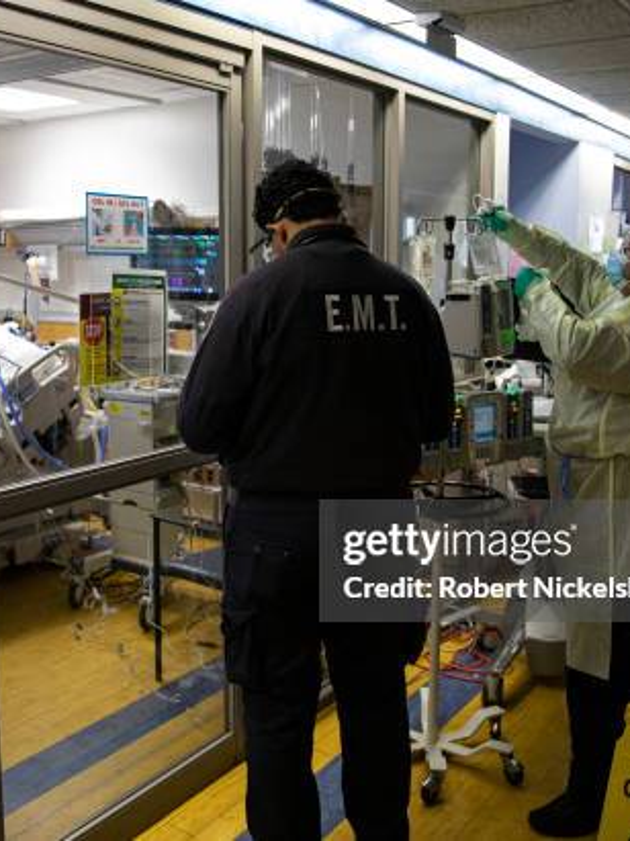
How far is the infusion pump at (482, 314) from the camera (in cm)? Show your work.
Endpoints: (478, 281), (478, 359)
Real size ≈ 25.7 cm
Size in the image = 359 − 281 = 78 px
Focal length ≈ 960 px
Depth = focal length × real size ÷ size in the image = 960 × 25.7 ÷ 78 = 316.3 cm
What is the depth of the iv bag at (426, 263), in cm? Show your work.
Endpoints: (433, 235), (433, 300)
Real size ≈ 25.4 cm
Size in the image = 300 − 235 = 65 px
Depth = focal length × real size ÷ size in the image = 960 × 25.4 ÷ 65 = 375.1 cm
